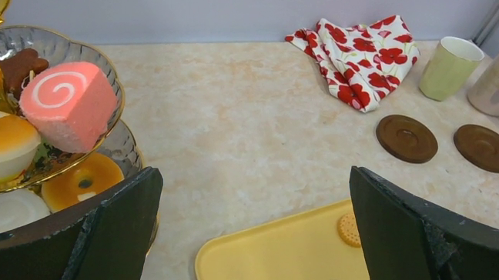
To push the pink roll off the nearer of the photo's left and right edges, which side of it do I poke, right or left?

right

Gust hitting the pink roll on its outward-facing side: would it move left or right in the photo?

right

